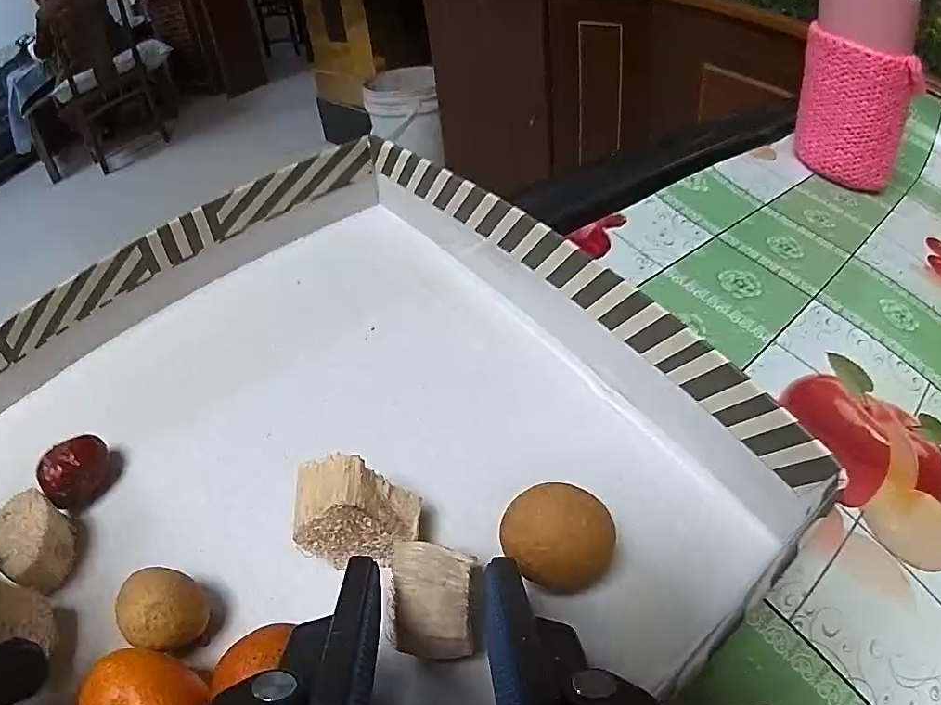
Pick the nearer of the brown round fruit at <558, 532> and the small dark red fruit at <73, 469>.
brown round fruit
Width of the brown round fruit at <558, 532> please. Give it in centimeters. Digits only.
2.8
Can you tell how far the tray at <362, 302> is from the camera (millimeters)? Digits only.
213
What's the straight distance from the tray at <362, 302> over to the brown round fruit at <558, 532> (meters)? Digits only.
0.124
